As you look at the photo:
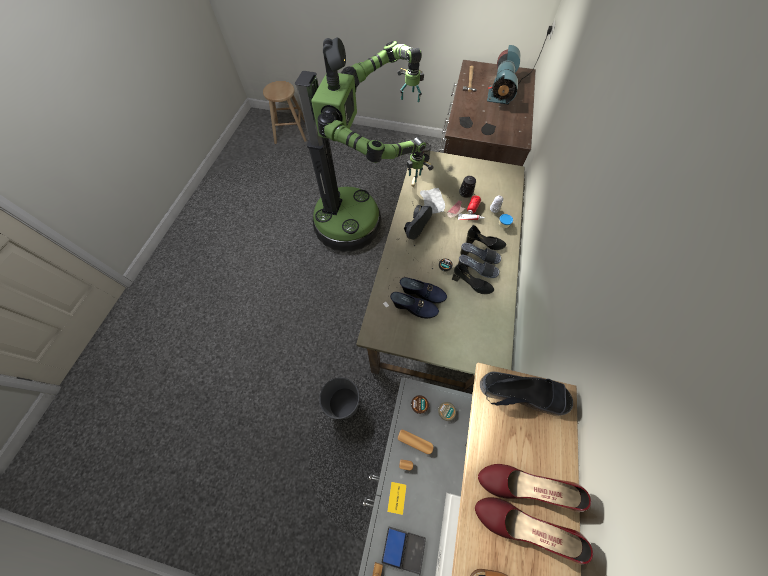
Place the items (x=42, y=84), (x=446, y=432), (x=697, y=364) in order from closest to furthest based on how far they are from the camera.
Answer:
1. (x=697, y=364)
2. (x=446, y=432)
3. (x=42, y=84)

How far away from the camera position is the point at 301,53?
2.96 meters

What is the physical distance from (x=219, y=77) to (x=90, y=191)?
5.522 feet

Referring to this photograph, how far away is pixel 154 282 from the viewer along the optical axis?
2592 millimetres

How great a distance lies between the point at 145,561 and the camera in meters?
1.76

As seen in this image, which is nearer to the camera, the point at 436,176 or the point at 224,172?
the point at 436,176

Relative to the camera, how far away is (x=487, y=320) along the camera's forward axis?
1640mm

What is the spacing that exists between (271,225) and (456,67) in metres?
2.10

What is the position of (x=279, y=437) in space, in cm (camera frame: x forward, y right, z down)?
(207.7, -67.8, 97.0)

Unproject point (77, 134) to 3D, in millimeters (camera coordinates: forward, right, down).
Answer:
(2001, -1916, -960)

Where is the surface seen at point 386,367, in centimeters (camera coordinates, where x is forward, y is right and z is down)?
(208.0, 1.6, 51.7)

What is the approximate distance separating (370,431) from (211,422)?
3.461ft

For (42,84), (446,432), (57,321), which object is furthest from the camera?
(57,321)

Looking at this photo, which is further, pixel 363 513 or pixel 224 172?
pixel 224 172

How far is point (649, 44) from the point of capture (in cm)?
98.6

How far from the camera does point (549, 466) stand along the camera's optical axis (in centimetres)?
87.3

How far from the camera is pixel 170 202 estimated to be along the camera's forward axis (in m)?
2.81

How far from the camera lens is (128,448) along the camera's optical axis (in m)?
2.05

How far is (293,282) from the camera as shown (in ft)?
8.49

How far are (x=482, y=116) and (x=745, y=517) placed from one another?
94.60 inches

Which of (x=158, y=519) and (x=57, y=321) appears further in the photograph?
(x=57, y=321)

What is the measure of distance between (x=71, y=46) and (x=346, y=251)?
2.04 m

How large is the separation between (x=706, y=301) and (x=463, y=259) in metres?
1.16
